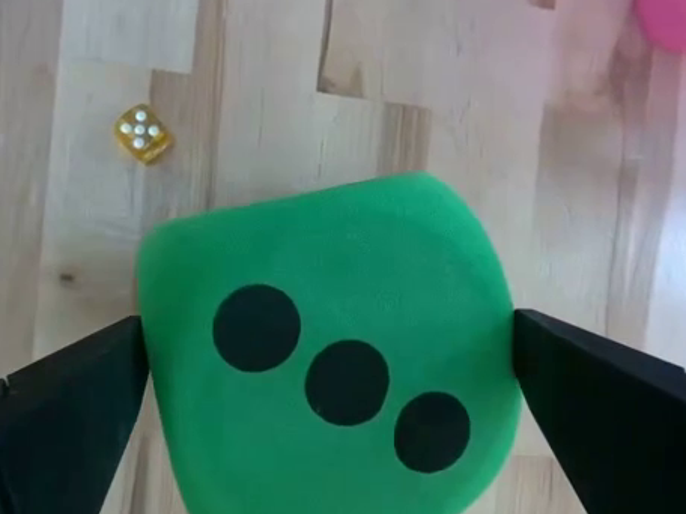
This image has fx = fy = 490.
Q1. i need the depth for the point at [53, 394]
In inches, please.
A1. Somewhere near 2.6 in.

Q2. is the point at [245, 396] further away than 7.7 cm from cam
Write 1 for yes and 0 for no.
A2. 1

